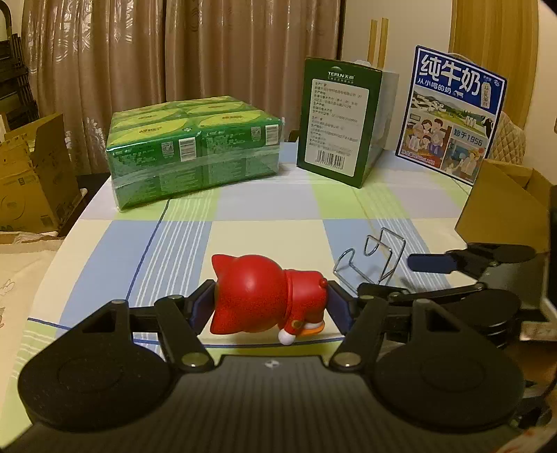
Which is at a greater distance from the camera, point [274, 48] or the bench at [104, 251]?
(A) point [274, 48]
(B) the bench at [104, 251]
A
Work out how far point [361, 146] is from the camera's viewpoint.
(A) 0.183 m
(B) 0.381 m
B
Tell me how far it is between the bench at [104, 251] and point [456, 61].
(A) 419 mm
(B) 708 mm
B
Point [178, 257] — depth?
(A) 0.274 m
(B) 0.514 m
A
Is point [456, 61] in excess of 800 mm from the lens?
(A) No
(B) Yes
A
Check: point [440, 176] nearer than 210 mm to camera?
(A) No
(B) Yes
A
